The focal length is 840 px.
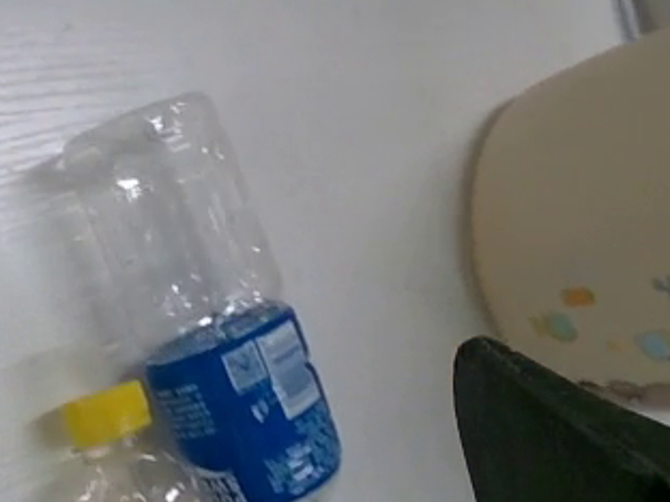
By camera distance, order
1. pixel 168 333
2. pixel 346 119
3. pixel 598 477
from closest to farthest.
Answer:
pixel 598 477 → pixel 168 333 → pixel 346 119

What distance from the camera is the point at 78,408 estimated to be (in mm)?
300

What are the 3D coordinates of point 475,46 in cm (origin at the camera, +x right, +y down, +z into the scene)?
(8.5, -12.6, 53.0)

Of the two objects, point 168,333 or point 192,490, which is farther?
point 168,333

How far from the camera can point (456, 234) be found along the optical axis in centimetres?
49.2

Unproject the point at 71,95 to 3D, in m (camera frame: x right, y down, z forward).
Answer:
(-0.111, -0.066, 0.345)

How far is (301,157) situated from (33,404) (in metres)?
0.18

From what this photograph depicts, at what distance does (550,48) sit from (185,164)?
0.32m

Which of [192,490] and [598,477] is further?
[192,490]

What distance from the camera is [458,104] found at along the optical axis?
0.51 metres

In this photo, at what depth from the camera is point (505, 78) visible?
545 mm

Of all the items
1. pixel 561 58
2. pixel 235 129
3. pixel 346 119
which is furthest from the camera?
pixel 561 58

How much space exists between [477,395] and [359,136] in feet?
1.06

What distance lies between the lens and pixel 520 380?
122 millimetres

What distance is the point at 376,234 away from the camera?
0.45 meters

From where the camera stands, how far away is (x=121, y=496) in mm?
302

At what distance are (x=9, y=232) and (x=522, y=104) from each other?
30.8 cm

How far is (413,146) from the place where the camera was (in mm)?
480

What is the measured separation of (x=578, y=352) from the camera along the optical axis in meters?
0.46

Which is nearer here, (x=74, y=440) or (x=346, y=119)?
(x=74, y=440)

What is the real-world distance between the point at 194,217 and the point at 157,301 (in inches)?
1.66

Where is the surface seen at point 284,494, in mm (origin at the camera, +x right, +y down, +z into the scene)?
(-20, 94, 322)

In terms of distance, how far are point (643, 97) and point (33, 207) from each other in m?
0.29
